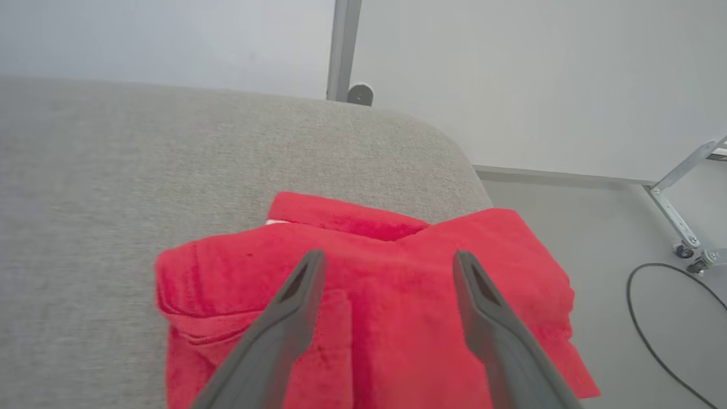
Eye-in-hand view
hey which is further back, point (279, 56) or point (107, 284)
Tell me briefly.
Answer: Farther: point (279, 56)
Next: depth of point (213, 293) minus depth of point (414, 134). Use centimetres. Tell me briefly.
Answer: About -20.1 cm.
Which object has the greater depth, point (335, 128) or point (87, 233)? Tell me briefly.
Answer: Point (335, 128), by depth.
